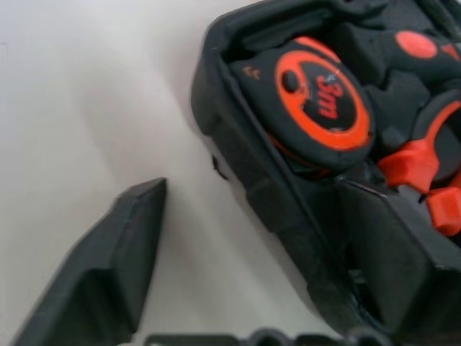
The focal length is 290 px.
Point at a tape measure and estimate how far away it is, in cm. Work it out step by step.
Location: (310, 104)
Edge pixels: (277, 48), (348, 167)
Size in the image = √((348 − 277)² + (167 − 48)²) = 139 px
Physical size ≈ 5.2 cm
Depth = focal length × physical size / size in the image = 290 × 5.2 / 139 = 10.8 cm
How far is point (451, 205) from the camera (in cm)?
11.6
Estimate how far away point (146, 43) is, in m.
0.119
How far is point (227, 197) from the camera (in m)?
0.110
